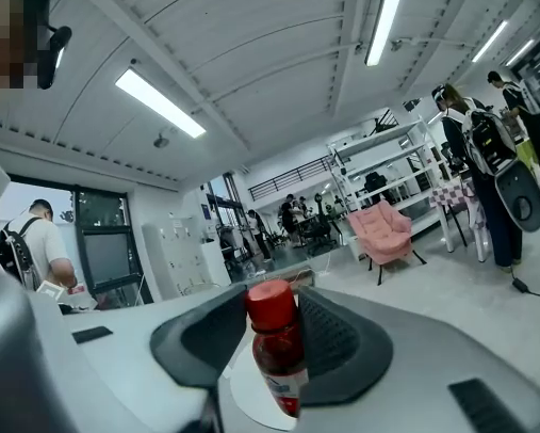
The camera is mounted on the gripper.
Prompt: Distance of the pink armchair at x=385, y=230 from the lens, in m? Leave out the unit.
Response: 1.966

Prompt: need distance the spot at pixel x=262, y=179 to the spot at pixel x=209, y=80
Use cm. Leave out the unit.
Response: 478.3

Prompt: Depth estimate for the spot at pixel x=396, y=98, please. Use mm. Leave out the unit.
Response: 2624

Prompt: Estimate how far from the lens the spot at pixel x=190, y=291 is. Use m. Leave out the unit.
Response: 2.455

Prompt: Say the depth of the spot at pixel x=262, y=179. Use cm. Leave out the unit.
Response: 633.3

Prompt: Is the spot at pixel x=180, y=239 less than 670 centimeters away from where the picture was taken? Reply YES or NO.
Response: YES

